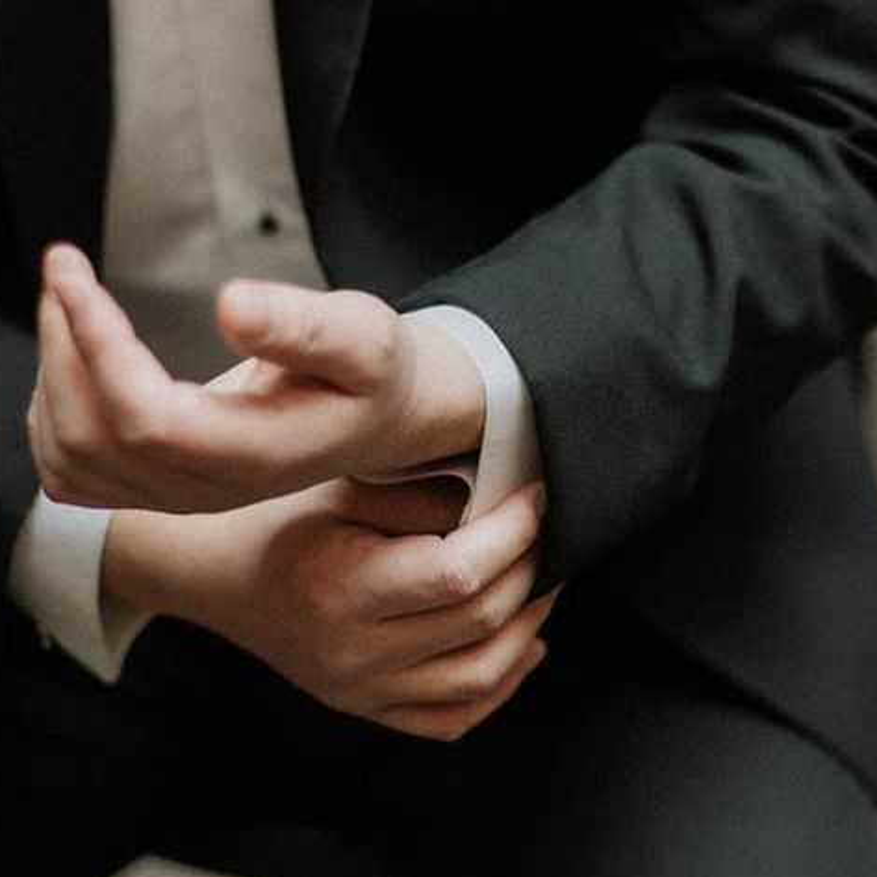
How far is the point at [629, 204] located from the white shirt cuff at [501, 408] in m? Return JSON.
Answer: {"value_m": 0.108}
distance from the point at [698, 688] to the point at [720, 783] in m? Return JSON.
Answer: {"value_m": 0.052}
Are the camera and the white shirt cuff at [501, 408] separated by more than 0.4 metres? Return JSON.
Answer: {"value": true}
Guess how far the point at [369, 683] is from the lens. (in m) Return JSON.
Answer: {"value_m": 1.037}
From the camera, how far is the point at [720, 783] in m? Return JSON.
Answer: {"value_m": 1.094}
